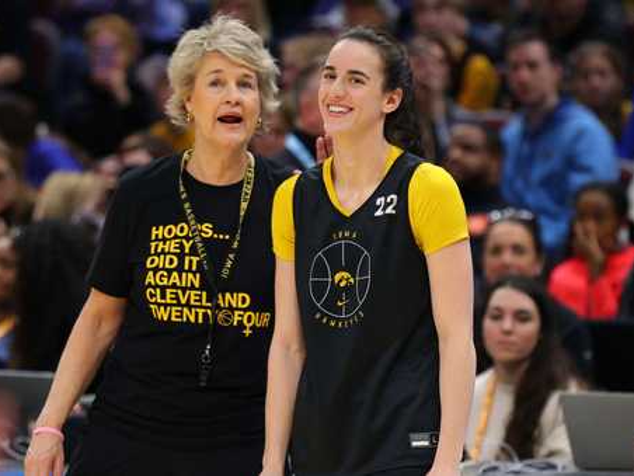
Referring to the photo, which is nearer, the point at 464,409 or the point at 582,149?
the point at 464,409

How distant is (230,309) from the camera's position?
897 centimetres

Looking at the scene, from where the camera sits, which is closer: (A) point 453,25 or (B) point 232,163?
(B) point 232,163

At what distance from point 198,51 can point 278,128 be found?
767cm

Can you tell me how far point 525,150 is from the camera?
1935cm

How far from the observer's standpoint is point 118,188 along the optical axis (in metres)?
9.26

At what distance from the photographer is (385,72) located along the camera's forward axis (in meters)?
8.27

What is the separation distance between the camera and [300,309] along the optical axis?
8.22m

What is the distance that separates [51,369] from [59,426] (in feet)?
17.7

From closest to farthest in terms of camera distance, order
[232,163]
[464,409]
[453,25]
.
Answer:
1. [464,409]
2. [232,163]
3. [453,25]

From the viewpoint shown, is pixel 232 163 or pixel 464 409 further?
pixel 232 163

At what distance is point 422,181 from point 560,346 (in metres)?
5.78

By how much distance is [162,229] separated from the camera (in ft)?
30.0

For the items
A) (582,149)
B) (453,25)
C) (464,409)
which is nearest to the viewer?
(464,409)

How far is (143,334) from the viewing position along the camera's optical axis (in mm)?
9107

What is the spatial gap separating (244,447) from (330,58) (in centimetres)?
118

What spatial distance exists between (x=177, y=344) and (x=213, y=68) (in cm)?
77

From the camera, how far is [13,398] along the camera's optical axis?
12.9m

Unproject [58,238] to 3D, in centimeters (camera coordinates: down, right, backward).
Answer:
(0, -115, -1487)

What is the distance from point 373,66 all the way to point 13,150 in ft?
44.1

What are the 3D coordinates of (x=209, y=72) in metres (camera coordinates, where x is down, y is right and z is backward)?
(-0.45, -0.29, -9.12)

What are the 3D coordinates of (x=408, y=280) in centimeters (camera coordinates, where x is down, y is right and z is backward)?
(10, 22, -799)

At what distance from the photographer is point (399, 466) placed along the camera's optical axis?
25.5 ft
